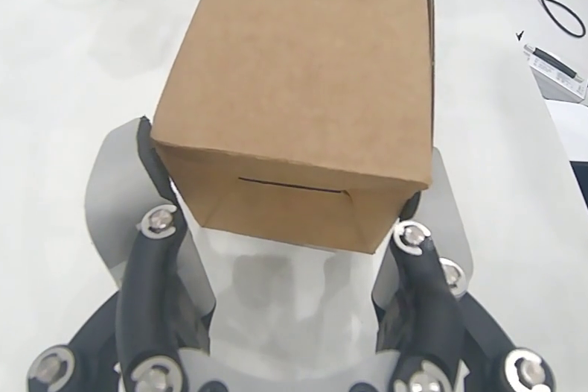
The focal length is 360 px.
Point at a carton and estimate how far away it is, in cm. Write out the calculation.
Location: (298, 69)
Endpoints: (162, 92), (433, 125)
Span in the image = √((433 − 162)² + (125 − 92)²) = 273 px
Real span ≈ 8.2 cm
Depth = focal length × real span / span in the image = 360 × 8.2 / 273 = 10.8 cm
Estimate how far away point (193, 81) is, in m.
0.11
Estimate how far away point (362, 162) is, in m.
0.10
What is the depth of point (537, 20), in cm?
126.2
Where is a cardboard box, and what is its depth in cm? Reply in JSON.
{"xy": [292, 203], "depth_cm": 12.4}
